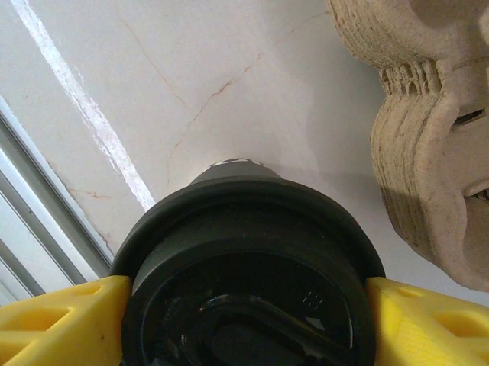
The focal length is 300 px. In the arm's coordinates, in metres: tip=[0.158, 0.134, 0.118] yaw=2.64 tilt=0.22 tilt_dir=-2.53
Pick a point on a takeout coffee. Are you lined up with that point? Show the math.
Takeout coffee: at (244, 259)
Spot straight below the gripper: (247, 290)
Gap right in the picture: about -0.003 m
Gap up in the picture: about 0.019 m
Picture right, in the arm's axes = (cos(yaw), sin(yaw)) = (cos(2.64), sin(2.64)) = (-0.877, 0.481)
Picture up, in the arm's axes = (-sin(yaw), cos(yaw)) = (-0.481, -0.877)
Move = gap right * picture right + gap up * picture up = -0.003 * (-0.877, 0.481) + 0.019 * (-0.481, -0.877) = (-0.007, -0.018) m
New position = tip + move = (0.158, 0.134) + (-0.007, -0.018) = (0.151, 0.116) m
Distance to move = sqrt((-0.007)^2 + (-0.018)^2) = 0.019 m
Lined up (within 0.02 m)? 0.019 < 0.02, so yes
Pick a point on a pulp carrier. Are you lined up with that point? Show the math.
Pulp carrier: at (435, 152)
Spot straight below the gripper: (247, 290)
Gap right in the picture: about 0.075 m
Gap up in the picture: about 0.039 m
Picture right, in the arm's axes = (cos(yaw), sin(yaw)) = (cos(2.64), sin(2.64)) = (-0.877, 0.481)
Picture up, in the arm's axes = (-sin(yaw), cos(yaw)) = (-0.481, -0.877)
Move = gap right * picture right + gap up * picture up = 0.075 * (-0.877, 0.481) + 0.039 * (-0.481, -0.877) = (-0.085, 0.002) m
New position = tip + move = (0.158, 0.134) + (-0.085, 0.002) = (0.073, 0.136) m
Distance to move = sqrt((-0.085)^2 + 0.002^2) = 0.085 m
Lined up (within 0.02 m)? 0.085 >= 0.02, so no
